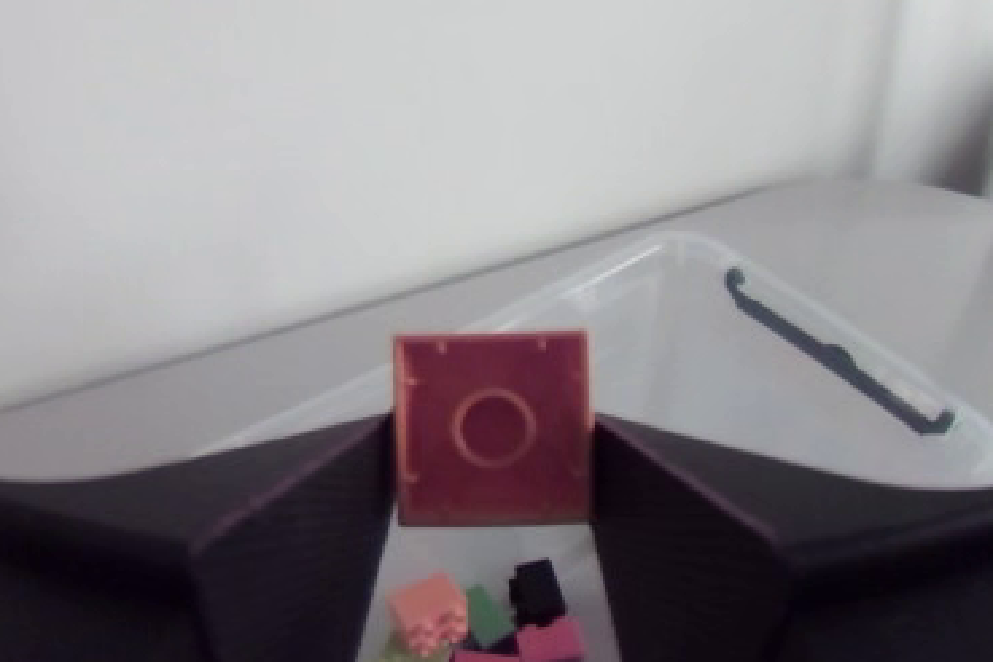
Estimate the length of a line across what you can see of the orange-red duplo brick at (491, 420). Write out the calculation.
True size ≈ 3.2 cm
Edge pixels: (490, 335), (494, 524)
Apparent size = √((494 - 490)² + (524 - 335)²) = 189 px
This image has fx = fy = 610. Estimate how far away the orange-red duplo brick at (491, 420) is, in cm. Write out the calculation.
Depth = focal length · true size / apparent size = 610 · 3.2 / 189 = 10.3 cm
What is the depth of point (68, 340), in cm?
41.8
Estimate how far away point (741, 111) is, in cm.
59.7
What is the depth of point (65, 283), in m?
0.40
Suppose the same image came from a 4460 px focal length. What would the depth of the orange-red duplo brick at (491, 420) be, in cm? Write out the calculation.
Depth = focal length · true size / apparent size = 4460 · 3.2 / 189 = 75.5 cm
